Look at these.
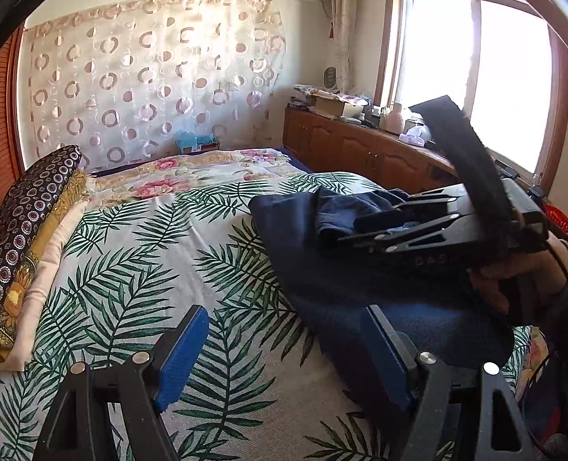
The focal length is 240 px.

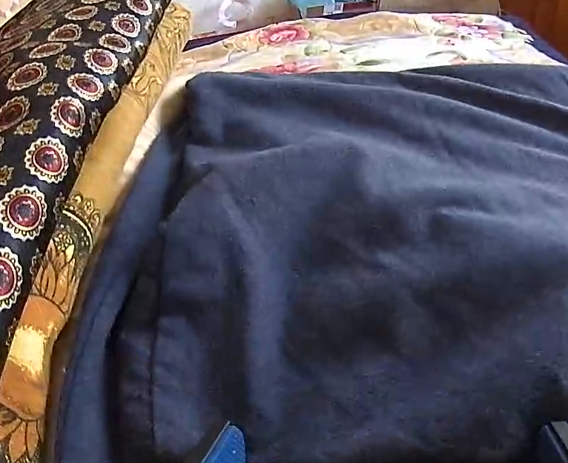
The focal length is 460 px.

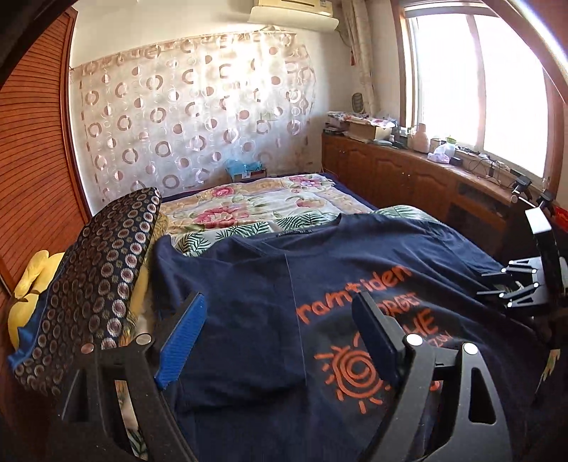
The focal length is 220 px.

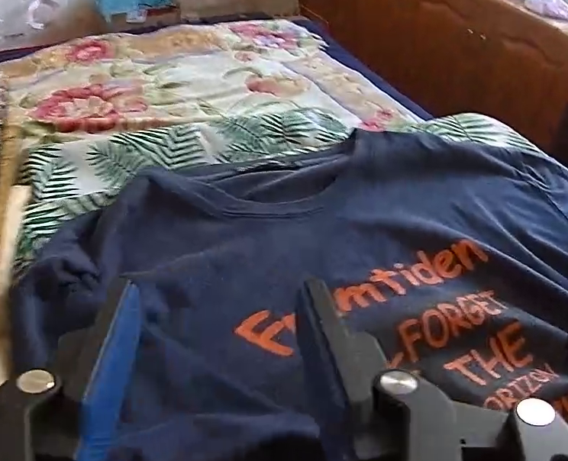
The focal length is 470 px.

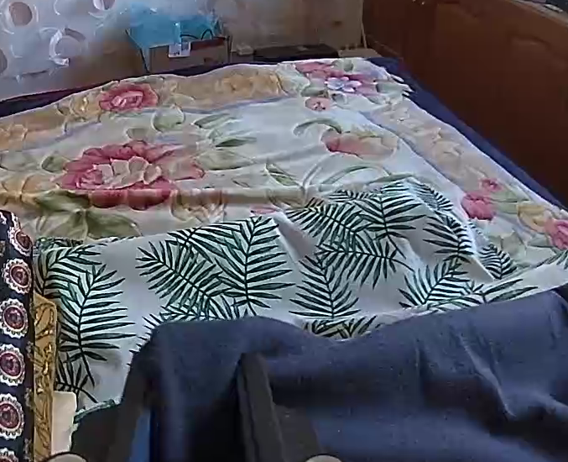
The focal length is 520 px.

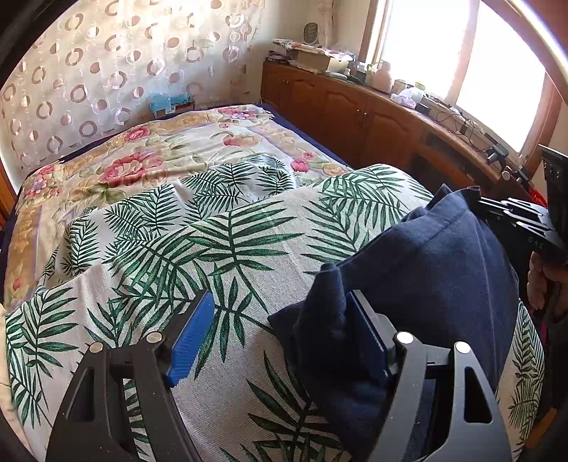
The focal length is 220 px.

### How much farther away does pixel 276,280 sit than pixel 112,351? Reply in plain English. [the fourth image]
Pixel 276,280 is farther by 8.4 inches.

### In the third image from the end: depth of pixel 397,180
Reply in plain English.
It's 15.8 inches away.

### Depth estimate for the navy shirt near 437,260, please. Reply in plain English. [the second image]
Looks like 5.4 inches.

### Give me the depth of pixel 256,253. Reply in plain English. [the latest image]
Around 6.1 inches.

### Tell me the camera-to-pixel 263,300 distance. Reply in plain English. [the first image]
Depth: 7.7 inches.

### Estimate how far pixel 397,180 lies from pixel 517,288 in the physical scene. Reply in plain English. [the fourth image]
Roughly 5.6 inches in a straight line.

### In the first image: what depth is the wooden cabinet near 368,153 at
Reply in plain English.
55.4 inches from the camera.

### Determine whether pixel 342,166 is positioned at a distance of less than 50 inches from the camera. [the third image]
No

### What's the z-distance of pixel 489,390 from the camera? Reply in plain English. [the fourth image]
10.0 inches or so.

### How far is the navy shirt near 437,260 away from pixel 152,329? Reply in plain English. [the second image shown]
About 3.7 inches, straight-line.

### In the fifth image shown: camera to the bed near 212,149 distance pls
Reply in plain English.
38.8 inches, roughly.

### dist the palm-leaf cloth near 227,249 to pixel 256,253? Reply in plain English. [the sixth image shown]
Looks like 0.8 inches.

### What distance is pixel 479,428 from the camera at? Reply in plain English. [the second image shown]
It's 3.9 inches away.

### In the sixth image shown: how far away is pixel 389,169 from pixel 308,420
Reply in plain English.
~11.8 inches

